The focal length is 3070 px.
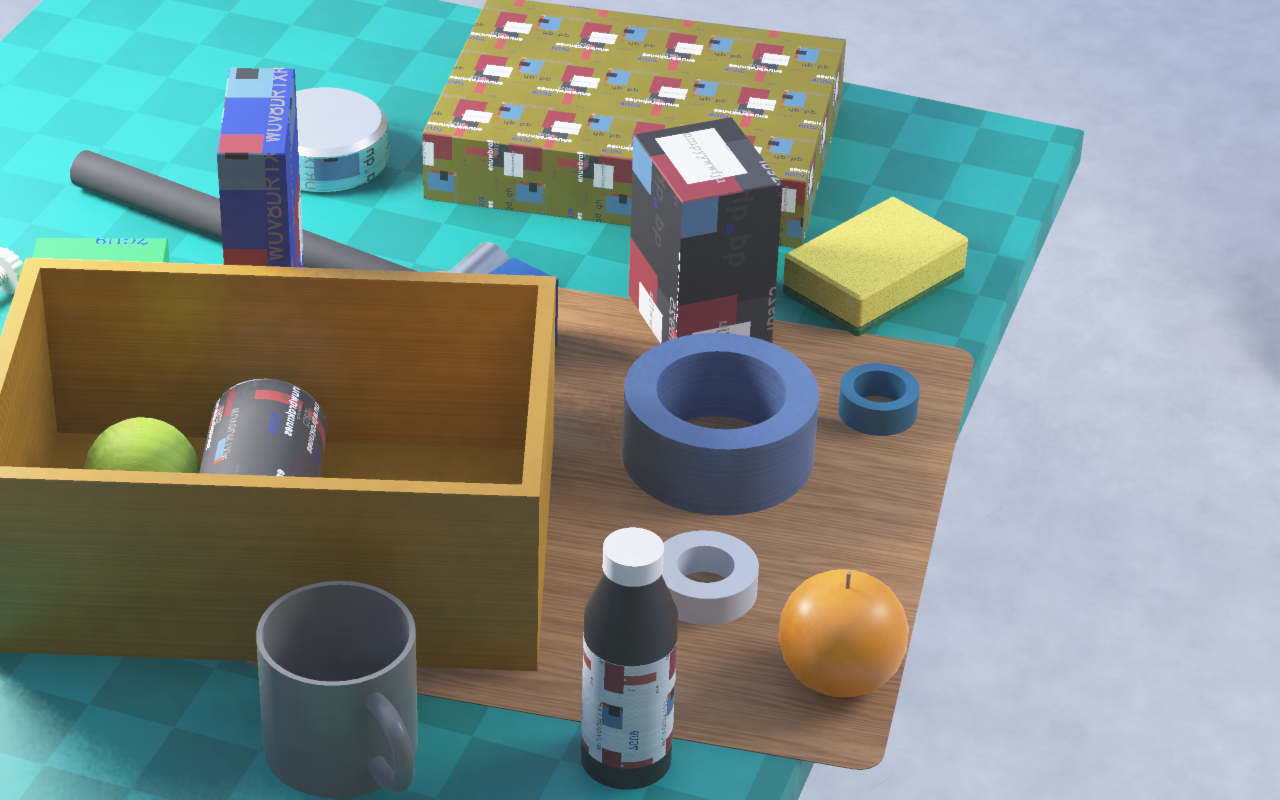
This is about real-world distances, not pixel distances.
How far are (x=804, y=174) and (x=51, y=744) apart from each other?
637mm

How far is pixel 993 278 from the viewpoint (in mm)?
1963

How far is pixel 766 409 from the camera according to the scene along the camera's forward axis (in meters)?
1.817

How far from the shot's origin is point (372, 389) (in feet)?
5.827

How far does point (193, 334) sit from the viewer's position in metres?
1.755

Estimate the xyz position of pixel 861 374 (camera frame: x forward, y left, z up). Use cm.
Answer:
(184.2, -13.3, 1.5)

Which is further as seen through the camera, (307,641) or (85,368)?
(85,368)

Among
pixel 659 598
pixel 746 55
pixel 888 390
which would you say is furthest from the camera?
pixel 746 55

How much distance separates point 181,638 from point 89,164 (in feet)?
1.529

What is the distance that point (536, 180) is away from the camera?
1991 mm

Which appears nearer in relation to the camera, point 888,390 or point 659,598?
point 659,598

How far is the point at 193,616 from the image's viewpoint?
1.631m

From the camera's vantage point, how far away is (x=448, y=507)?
1.583 m

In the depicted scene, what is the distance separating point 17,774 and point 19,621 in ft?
0.315

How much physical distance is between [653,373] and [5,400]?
376 mm

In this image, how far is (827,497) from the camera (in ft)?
5.828

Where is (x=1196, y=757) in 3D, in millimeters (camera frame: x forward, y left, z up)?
(2632, -477, -307)
